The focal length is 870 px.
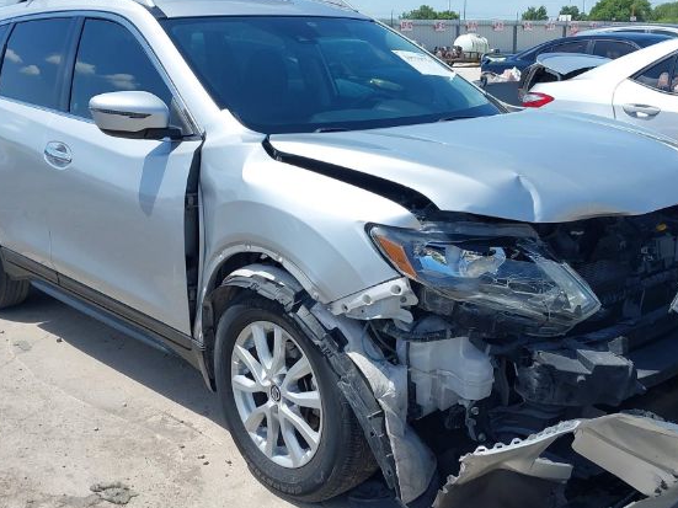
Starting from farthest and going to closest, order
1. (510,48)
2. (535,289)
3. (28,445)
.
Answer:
(510,48) → (28,445) → (535,289)

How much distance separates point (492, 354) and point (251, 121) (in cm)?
142

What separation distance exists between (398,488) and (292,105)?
172cm

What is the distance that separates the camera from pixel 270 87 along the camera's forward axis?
12.3 feet

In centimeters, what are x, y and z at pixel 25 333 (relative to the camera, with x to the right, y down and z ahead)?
(-190, 48, 526)

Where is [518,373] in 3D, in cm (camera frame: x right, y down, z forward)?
(54, 36, 262)

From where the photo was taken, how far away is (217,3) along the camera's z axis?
4143 millimetres

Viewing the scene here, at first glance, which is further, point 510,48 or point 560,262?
point 510,48

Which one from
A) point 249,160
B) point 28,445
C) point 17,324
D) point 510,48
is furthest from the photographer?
point 510,48

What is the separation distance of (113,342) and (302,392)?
2.27m

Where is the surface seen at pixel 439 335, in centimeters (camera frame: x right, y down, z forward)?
(31, 25, 269)

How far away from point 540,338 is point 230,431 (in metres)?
1.44

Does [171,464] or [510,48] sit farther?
[510,48]

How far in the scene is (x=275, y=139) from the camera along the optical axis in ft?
10.8

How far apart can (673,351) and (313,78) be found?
1.97 metres

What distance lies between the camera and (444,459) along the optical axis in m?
2.79

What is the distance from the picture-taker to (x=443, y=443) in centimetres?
281

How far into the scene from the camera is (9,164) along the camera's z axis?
15.3 ft

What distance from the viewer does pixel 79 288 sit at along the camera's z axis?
435 cm

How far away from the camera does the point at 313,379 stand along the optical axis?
312 centimetres

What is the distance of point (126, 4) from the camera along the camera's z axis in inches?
158

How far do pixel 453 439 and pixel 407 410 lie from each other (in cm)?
19

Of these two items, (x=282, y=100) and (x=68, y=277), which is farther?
(x=68, y=277)
